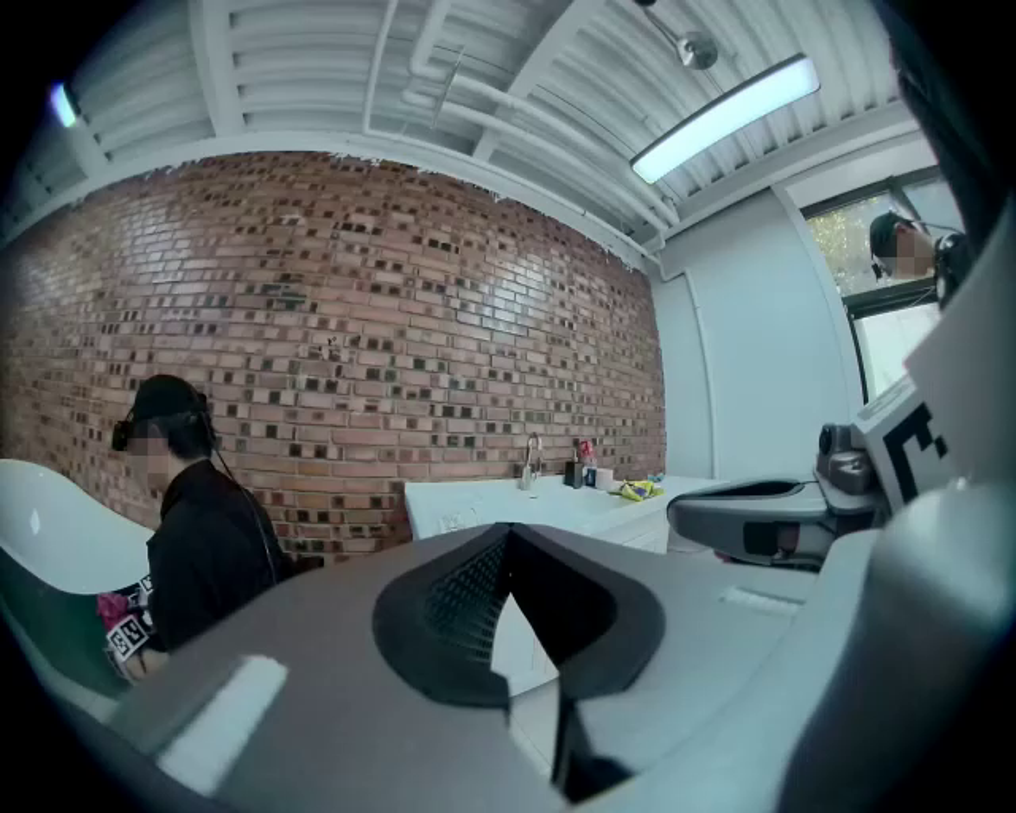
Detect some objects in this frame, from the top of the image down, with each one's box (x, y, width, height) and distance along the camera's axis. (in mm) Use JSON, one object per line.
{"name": "metal faucet", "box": [519, 432, 22, 59], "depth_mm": 1092}
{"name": "black knife block", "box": [564, 460, 20, 29], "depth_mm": 1101}
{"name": "white cup", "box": [595, 468, 21, 24], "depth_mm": 1082}
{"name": "yellow cloth", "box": [614, 480, 51, 22], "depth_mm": 887}

